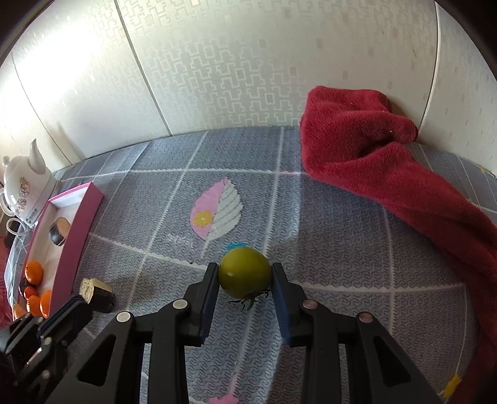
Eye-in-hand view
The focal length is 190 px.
Ignore everything else; how wide is the green round fruit? Answer in a sentence.
=> Measured across, the green round fruit comes to 1.2 inches.
Who's closer to the camera, the patterned grey cloth @ (354, 258) or the green round fruit? Answer in a sentence.
=> Of the patterned grey cloth @ (354, 258) and the green round fruit, the lower depth value goes to the green round fruit.
Given the tray and the red cloth @ (353, 136), return the one closer to the camera. Answer in a sentence.
=> Between the tray and the red cloth @ (353, 136), the lens is nearest to the red cloth.
Taking depth into account, what's the distance between the red cloth @ (353, 136) and the patterned grey cloth @ (354, 258)? Answer in a sentence.
=> The Euclidean distance from the red cloth @ (353, 136) to the patterned grey cloth @ (354, 258) measures 3.7 inches.
